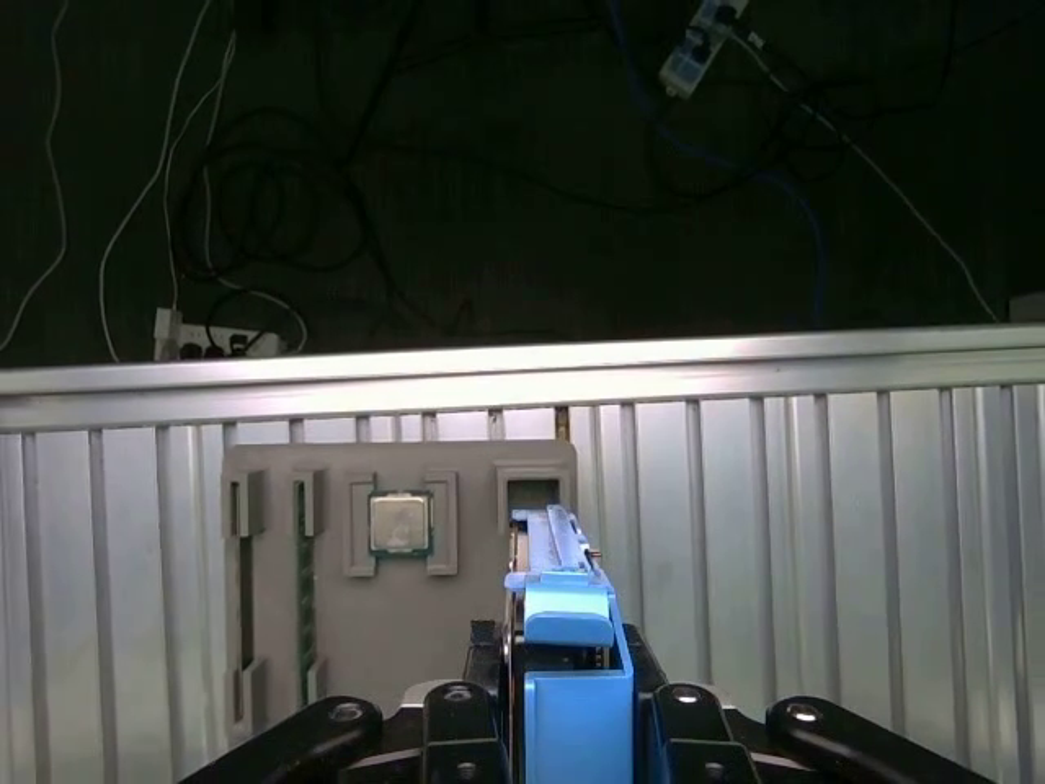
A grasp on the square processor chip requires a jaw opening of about 0.034 meters.
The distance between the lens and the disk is 0.133 meters.
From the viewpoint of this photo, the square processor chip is 0.367 meters away.
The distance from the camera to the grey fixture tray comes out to 0.376 meters.
